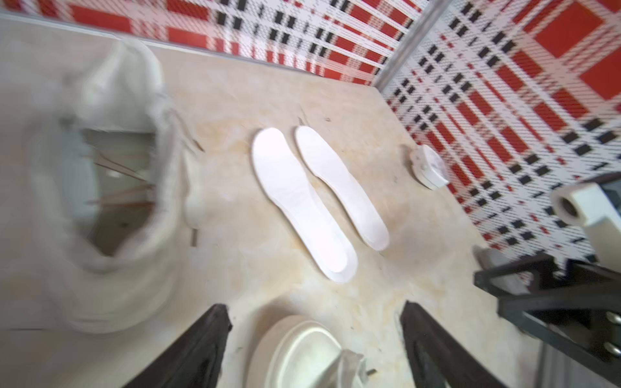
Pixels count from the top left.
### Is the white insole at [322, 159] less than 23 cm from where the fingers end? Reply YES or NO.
NO

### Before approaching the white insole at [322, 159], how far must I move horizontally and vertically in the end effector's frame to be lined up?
1.6 cm right, 3.8 cm down

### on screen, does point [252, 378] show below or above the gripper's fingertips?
below

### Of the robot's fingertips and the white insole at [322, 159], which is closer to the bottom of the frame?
the robot's fingertips

